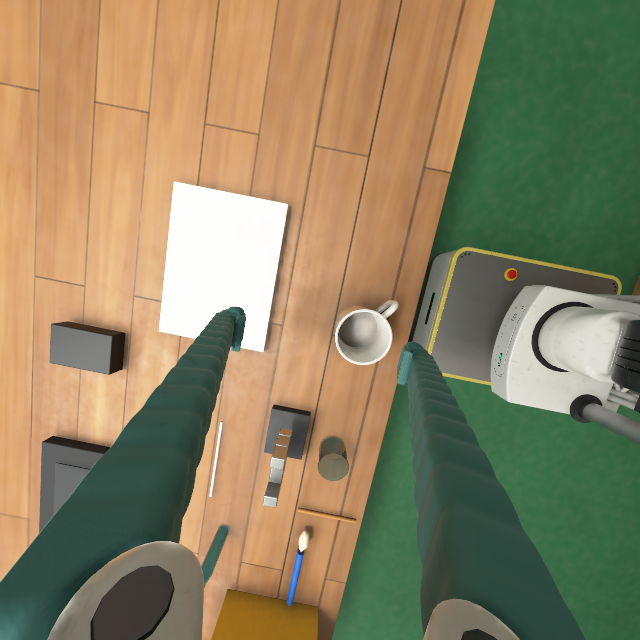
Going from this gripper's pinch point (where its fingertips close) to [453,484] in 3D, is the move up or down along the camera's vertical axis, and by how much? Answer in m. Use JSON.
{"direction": "down", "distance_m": 0.025}

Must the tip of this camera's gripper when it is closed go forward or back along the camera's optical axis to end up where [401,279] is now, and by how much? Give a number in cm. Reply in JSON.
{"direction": "forward", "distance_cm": 15.9}

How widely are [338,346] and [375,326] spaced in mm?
119

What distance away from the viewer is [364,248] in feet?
1.49

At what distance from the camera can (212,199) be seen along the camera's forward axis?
436 mm

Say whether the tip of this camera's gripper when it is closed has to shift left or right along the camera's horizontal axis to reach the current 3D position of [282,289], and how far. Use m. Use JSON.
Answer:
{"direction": "left", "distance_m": 0.075}

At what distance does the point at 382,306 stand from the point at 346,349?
0.10 meters

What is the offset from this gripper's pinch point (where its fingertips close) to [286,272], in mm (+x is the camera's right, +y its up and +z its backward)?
(-67, 119, -164)

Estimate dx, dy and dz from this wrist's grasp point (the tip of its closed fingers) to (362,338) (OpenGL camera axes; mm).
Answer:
(80, -8, -172)

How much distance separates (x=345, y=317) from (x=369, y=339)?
0.390 feet

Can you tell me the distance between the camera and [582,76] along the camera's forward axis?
1.07 m

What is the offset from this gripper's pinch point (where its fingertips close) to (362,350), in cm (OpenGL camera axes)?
(7.7, -2.9, -15.0)

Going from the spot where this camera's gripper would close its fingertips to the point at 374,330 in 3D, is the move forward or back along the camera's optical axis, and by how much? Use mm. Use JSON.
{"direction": "forward", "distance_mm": 169}

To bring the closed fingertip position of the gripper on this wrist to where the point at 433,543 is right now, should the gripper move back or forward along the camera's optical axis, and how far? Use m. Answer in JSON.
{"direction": "back", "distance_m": 0.231}

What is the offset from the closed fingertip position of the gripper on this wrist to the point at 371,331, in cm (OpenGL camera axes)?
(9.7, 0.6, -16.9)

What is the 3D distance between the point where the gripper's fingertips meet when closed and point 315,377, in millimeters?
212

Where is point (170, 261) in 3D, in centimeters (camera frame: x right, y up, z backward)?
(-28.0, 11.0, -45.4)

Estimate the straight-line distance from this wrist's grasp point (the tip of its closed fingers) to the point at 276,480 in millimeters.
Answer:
271

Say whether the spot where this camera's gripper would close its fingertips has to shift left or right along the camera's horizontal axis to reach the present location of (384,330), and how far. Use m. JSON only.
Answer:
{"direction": "right", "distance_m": 0.107}

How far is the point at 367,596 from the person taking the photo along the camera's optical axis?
149.0 centimetres
